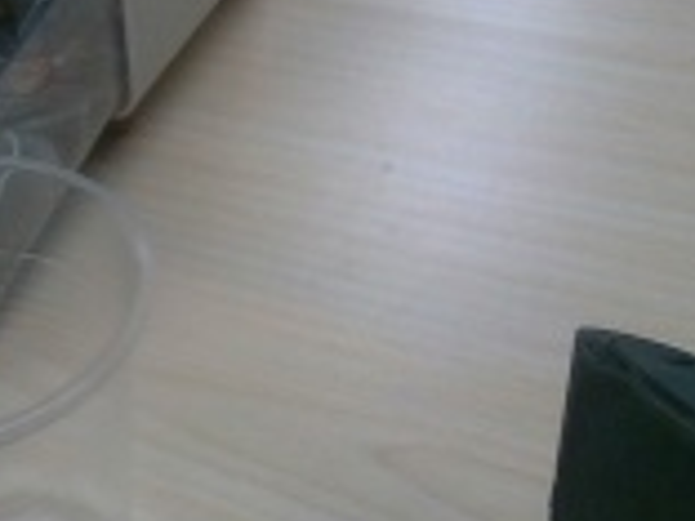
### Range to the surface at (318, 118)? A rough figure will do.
355 mm

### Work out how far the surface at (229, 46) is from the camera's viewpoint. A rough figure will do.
389 mm

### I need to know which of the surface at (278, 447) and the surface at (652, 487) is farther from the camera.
the surface at (278, 447)

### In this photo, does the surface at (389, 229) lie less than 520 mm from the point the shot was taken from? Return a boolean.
true

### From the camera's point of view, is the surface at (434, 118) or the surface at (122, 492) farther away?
the surface at (434, 118)

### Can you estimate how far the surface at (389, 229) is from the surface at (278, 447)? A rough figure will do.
93 mm

